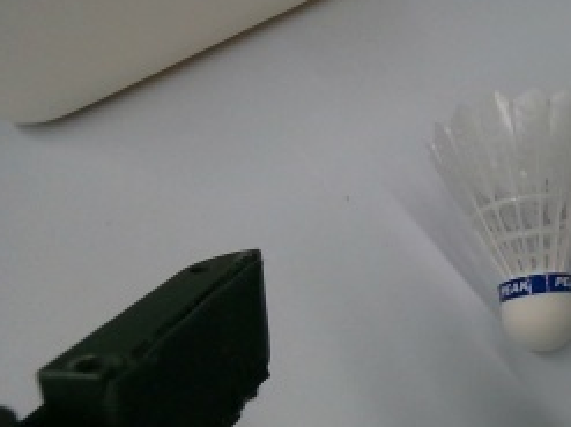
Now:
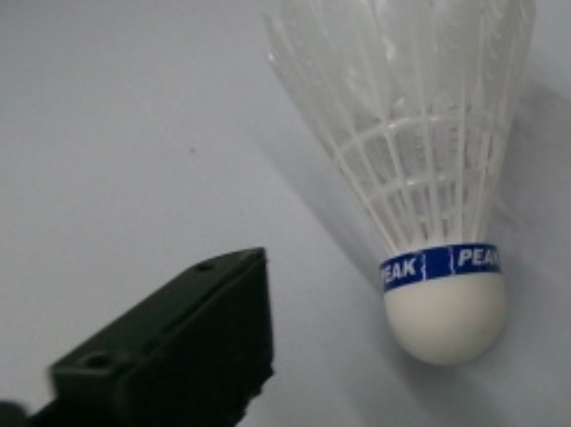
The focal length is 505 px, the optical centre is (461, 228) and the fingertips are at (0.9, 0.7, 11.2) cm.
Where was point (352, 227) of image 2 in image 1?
[467, 260]
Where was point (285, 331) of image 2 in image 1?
[414, 328]
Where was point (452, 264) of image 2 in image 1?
[547, 285]
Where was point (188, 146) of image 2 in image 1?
[344, 195]
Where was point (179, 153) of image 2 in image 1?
[336, 199]
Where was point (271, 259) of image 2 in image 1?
[408, 278]
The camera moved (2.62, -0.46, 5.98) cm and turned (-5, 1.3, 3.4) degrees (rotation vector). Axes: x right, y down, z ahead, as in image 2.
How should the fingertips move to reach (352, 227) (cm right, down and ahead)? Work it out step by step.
In image 1: (467, 260)
Lens distortion: small
Without the rotation = (467, 260) rotated by (5, -1.3, -3.4) degrees = (456, 216)
Shift in x = 456 - 352 = 104 px
Pixels from centre = 456 - 461 = -5 px
Depth = (focal length * move right - pixels from centre * move ahead) / shift = (505 * 2.62 - (-5) * 5.98) / 104 = (1323.1 - (-29.9)) / 104 = 1353 / 104 = 13.0 cm
Right of the camera = (x - centre x) * depth / focal length = (352 - 461) * 13.0 / 505 = -2.8 cm
Down from the camera = (y - centre y) * depth / focal length = (227 - 228) * 13.0 / 505 = 0.0 cm
From the fingertips = (right, down, depth) - fingertips = (-2.8, 0.0, 13.0) - (0.9, 0.7, 11.2) = (-3.7, -0.7, 1.8) cm
Is that point where the fingertips would close? no
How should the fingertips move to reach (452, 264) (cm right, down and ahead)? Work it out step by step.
In image 1: (547, 285)
Lens distortion: small
Without the rotation = (547, 285) rotated by (5, -1.3, -3.4) degrees = (537, 236)
Shift in x = 537 - 452 = 85 px
Pixels from centre = 537 - 461 = 76 px
Depth = (focal length * move right - pixels from centre * move ahead) / shift = (505 * 2.62 - 76 * 5.98) / 85 = (1323.1 - 454.48) / 85 = 868.62 / 85 = 10.2 cm
Right of the camera = (x - centre x) * depth / focal length = (452 - 461) * 10.2 / 505 = -0.2 cm
Down from the camera = (y - centre y) * depth / focal length = (264 - 228) * 10.2 / 505 = 0.7 cm
From the fingertips = (right, down, depth) - fingertips = (-0.2, 0.7, 10.2) - (0.9, 0.7, 11.2) = (-1.1, 0.0, -1.0) cm
Is that point where the fingertips would close? yes
